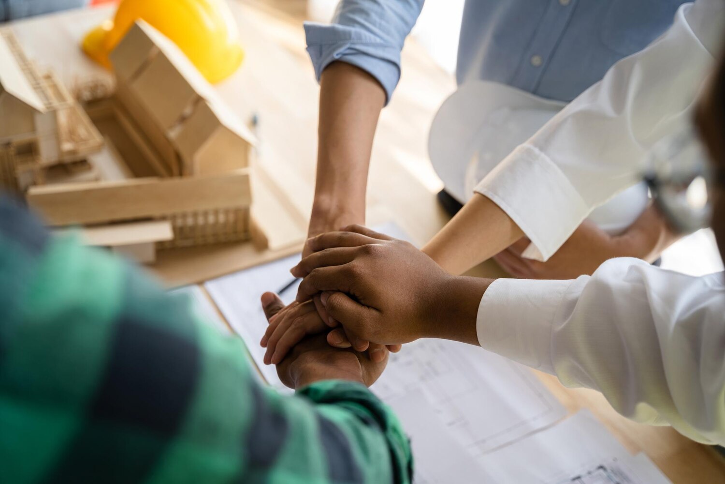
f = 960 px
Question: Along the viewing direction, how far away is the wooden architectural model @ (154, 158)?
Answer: approx. 1.525 metres

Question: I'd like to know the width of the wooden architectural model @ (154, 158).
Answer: approx. 0.371 metres

